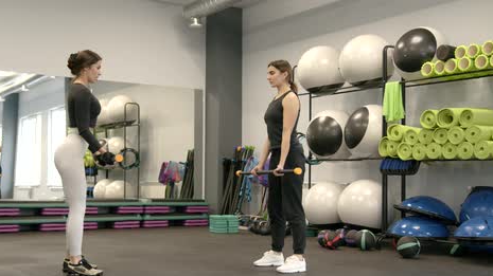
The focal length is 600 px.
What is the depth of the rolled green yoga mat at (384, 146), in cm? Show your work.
Edges: (383, 136), (383, 157)
True span ≈ 20.2 cm
Apparent span = 157 - 136 = 21 px
Distance = focal length * true span / apparent span = 600 * 20.2 / 21 = 577.1 cm
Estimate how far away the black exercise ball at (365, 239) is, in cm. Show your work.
Edges: (366, 229), (366, 250)
True span ≈ 19.5 cm
Apparent span = 250 - 229 = 21 px
Distance = focal length * true span / apparent span = 600 * 19.5 / 21 = 557.1 cm
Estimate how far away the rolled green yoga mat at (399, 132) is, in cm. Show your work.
Edges: (387, 128), (409, 128)
True span ≈ 21.0 cm
Apparent span = 409 - 387 = 22 px
Distance = focal length * true span / apparent span = 600 * 21.0 / 22 = 572.7 cm
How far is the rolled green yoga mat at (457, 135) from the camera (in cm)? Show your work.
Edges: (455, 126), (455, 144)
True span ≈ 16.0 cm
Apparent span = 144 - 126 = 18 px
Distance = focal length * true span / apparent span = 600 * 16.0 / 18 = 533.3 cm
